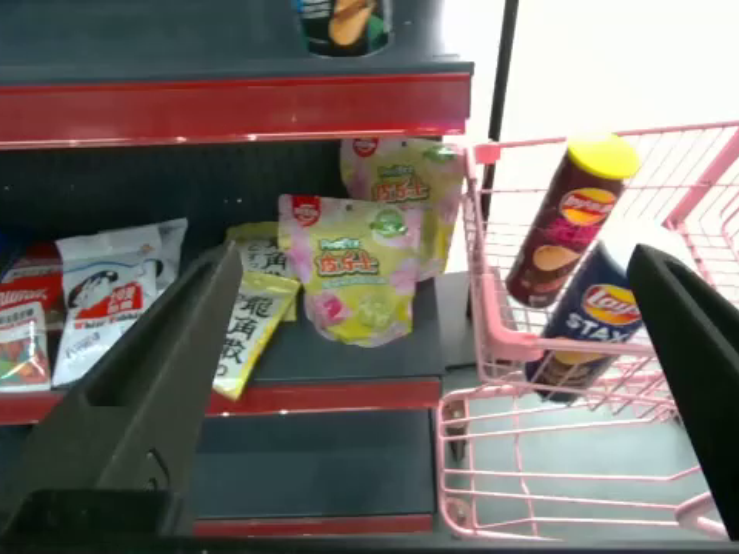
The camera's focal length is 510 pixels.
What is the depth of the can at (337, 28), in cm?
33.0
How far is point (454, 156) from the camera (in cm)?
66.1
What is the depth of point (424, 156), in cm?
66.7
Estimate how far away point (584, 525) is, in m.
1.024
